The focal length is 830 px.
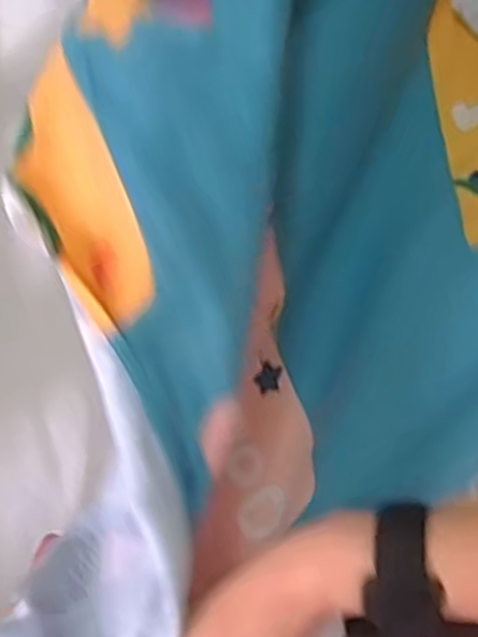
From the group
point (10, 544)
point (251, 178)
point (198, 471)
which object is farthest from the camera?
point (10, 544)

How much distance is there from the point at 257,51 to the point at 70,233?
0.142 meters

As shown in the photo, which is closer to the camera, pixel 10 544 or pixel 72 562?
pixel 72 562

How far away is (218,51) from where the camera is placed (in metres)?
0.472

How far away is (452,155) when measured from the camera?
597 mm

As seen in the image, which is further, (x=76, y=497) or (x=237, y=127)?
(x=76, y=497)

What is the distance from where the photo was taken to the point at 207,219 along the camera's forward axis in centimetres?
44.3

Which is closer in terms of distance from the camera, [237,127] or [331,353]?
[237,127]

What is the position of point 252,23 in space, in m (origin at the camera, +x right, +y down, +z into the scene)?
(0.009, -0.159, 0.475)

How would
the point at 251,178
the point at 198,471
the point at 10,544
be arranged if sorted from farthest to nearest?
the point at 10,544 → the point at 251,178 → the point at 198,471

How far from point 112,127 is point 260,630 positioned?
10.66 inches

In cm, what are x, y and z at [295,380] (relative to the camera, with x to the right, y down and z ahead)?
(3.8, 4.2, 54.7)

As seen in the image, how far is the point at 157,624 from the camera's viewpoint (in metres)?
0.387

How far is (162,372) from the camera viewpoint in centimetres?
43.0

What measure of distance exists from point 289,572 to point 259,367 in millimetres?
211

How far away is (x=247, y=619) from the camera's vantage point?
0.367 meters

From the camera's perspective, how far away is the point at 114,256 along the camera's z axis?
1.485ft

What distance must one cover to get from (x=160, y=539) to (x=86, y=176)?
0.199 metres

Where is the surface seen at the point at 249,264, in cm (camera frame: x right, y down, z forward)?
(0.6, -2.8, 44.9)

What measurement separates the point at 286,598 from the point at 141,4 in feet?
1.074

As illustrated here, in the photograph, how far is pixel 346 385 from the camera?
0.521 metres

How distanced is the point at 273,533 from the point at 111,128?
10.00 inches

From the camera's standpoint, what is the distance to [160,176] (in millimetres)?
449
